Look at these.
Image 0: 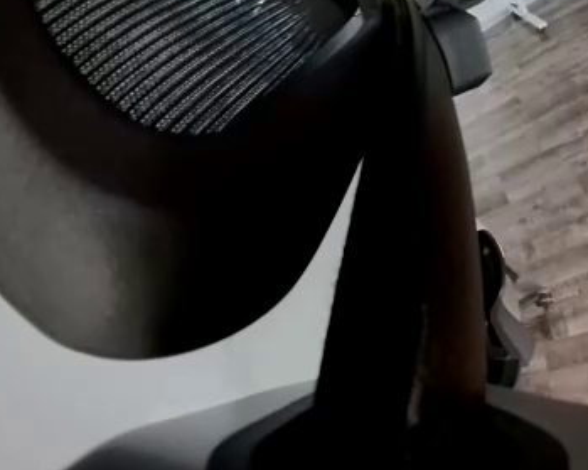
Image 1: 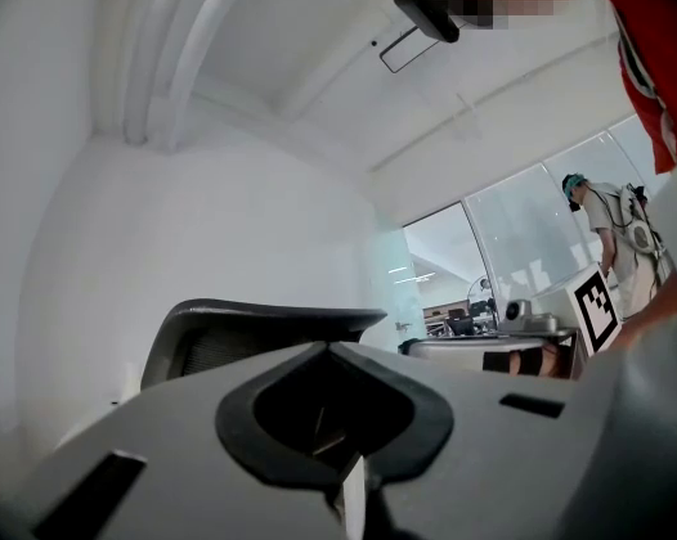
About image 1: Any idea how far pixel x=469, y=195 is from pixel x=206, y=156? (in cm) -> about 304.9 cm
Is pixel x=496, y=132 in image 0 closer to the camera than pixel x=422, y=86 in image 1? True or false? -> true
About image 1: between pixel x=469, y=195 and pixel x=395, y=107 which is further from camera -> pixel x=469, y=195
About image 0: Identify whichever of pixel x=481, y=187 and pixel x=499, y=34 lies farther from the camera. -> pixel x=499, y=34
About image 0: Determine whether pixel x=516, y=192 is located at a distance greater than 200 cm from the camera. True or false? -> false
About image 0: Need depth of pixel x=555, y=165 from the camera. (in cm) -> about 68.0 cm
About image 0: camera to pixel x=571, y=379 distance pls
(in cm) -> about 39.1 cm
